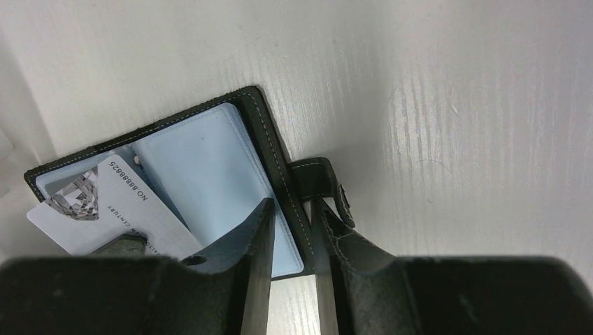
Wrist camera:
Question: If you cut the photo vertically between the strap located at x=312, y=170 and the white card located at x=105, y=206, would the white card located at x=105, y=206 be on the right-hand piece?
Answer: no

Question: Which direction would be a mistaken instruction for sliding from the white card located at x=105, y=206 over to the strap located at x=312, y=170 in this image, right or left?
Answer: left

